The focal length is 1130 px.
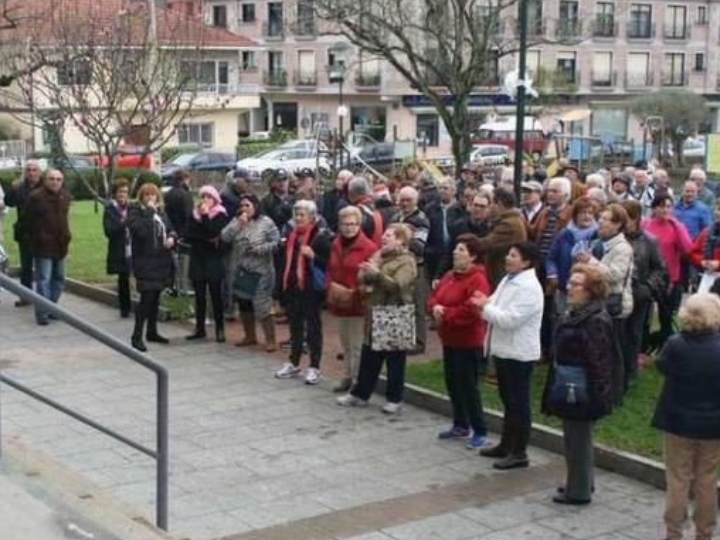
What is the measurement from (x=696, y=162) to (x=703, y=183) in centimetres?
3639

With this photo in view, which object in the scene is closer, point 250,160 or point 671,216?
point 671,216

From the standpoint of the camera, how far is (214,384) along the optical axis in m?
11.2

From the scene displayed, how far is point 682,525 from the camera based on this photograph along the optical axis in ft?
23.4

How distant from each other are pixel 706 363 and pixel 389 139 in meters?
54.8

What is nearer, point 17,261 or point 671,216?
point 671,216

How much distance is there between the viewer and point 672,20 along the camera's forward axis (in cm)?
6924

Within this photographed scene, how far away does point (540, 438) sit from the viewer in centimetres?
945

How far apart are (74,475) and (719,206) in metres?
7.05

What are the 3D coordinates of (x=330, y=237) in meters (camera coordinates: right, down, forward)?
(-0.30, -0.34, 11.68)

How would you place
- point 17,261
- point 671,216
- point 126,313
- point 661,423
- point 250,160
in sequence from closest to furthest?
1. point 661,423
2. point 671,216
3. point 126,313
4. point 17,261
5. point 250,160

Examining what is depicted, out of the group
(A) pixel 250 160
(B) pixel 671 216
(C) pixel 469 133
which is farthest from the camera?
(A) pixel 250 160

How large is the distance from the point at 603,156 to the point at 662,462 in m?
33.0

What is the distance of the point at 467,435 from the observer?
958 cm

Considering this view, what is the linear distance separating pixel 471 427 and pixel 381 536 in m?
2.37

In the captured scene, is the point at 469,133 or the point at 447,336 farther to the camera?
the point at 469,133

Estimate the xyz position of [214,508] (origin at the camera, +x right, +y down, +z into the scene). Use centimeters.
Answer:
(-101, 165, 777)

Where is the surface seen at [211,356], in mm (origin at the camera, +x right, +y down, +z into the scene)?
(-1650, 964, 12480)

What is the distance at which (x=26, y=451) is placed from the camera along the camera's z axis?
23.8 feet

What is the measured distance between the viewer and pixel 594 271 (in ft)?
26.1

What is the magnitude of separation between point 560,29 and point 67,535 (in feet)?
101

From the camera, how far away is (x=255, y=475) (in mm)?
8487

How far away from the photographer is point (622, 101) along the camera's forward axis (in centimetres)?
6639
